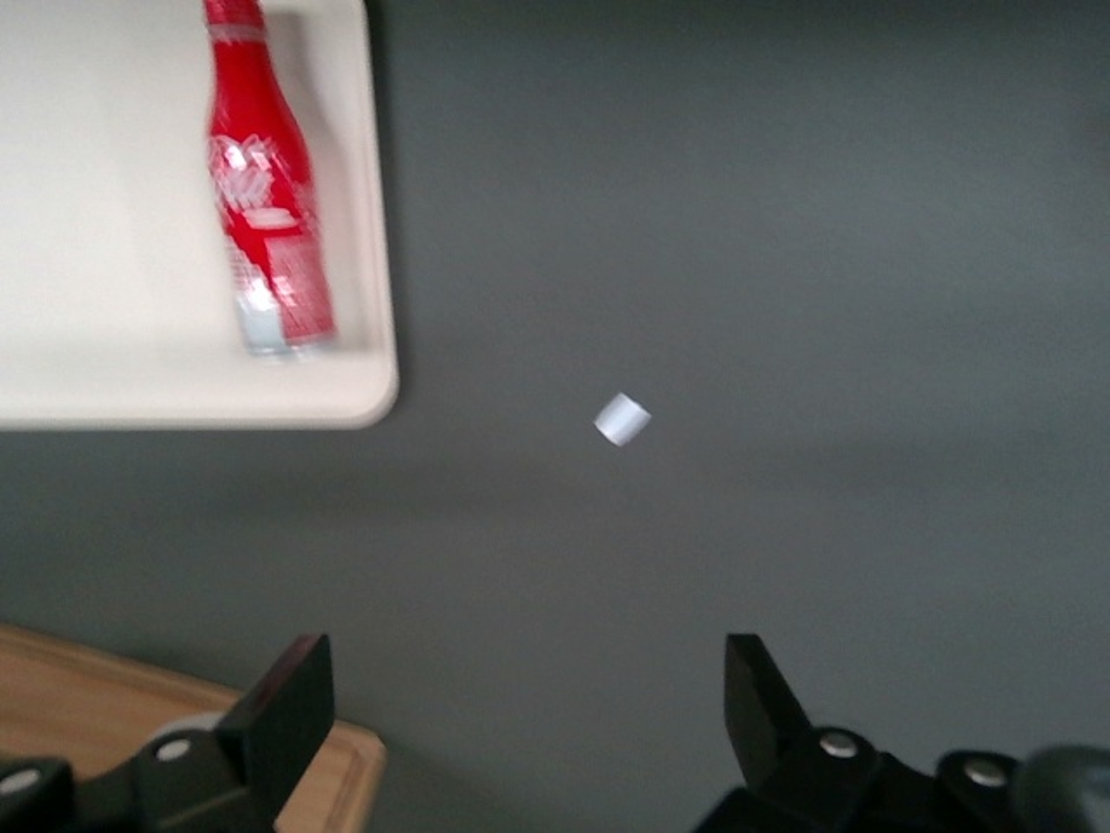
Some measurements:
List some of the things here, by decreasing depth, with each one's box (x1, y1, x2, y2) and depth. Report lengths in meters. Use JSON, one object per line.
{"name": "brown wooden board", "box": [0, 626, 385, 833], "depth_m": 0.452}
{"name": "white tray", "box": [0, 0, 397, 429], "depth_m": 0.406}
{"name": "red bottle", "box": [205, 0, 336, 354], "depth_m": 0.339}

